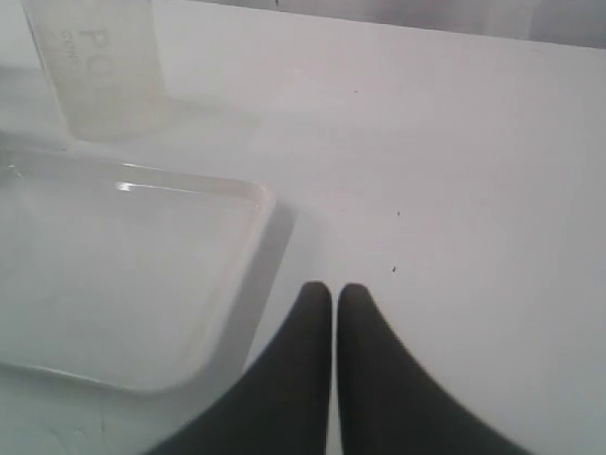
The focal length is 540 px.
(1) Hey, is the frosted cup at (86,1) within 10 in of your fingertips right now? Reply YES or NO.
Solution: NO
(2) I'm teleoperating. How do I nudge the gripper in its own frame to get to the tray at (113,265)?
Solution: 5.4 in left, 3.6 in down, 8.2 in forward
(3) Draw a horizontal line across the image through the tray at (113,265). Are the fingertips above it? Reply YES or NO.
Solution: NO
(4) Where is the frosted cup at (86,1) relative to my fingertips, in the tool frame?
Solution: 6.8 in left, 2.5 in up, 12.6 in forward
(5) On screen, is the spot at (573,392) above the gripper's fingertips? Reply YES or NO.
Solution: NO
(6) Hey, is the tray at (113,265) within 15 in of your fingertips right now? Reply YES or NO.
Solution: YES
